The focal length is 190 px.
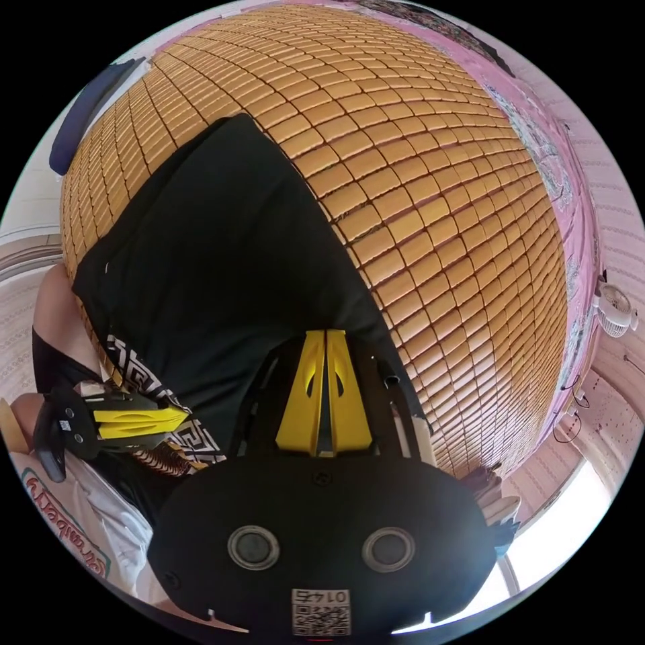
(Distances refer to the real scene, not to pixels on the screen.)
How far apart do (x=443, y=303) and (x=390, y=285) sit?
0.070m

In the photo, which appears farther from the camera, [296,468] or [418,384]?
[418,384]

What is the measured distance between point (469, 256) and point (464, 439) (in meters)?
0.311

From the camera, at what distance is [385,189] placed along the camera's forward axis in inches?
5.76

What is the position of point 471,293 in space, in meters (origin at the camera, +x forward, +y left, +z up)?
(0.183, -0.177, 0.042)

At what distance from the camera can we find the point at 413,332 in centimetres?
19.3

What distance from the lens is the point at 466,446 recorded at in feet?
0.861

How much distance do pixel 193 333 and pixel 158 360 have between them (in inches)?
2.74

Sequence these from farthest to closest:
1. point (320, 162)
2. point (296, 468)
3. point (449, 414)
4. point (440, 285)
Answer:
point (449, 414) > point (440, 285) > point (320, 162) > point (296, 468)

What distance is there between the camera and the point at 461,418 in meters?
0.238

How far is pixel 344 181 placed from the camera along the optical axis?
145 millimetres

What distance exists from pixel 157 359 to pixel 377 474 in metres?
0.241

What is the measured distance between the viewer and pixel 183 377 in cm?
17.3

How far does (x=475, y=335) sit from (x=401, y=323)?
0.384 ft

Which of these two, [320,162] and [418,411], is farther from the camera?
[418,411]

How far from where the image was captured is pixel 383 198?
15.0cm

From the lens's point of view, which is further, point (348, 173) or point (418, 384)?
point (418, 384)

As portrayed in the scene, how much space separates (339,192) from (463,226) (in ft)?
0.473

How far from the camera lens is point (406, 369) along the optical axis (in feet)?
0.671

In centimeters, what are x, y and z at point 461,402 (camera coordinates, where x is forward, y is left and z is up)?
(22.8, -20.8, -11.0)

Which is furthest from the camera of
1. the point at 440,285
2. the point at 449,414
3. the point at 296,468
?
the point at 449,414

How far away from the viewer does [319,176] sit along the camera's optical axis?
144 mm

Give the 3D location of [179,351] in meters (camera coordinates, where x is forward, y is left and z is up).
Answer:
(0.164, 0.152, -0.024)
